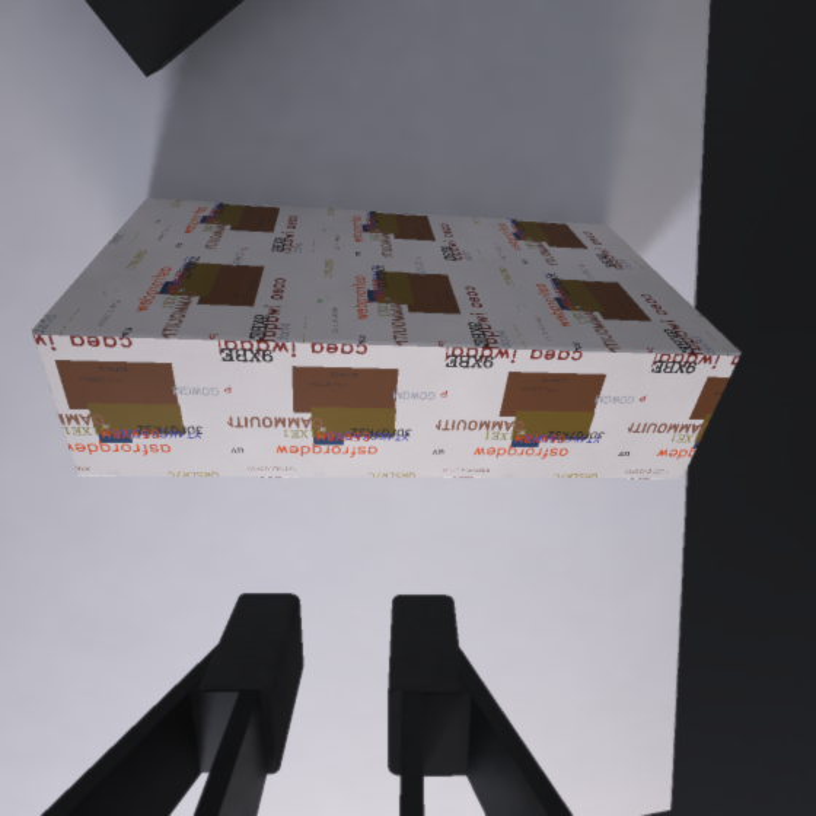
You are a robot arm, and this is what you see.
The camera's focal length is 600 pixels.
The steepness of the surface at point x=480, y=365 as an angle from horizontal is 0°.
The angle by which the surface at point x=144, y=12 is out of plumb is 90°.
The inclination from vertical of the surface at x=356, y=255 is 0°.
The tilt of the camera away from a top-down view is 36°.
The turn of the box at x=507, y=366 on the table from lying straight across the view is 5°.
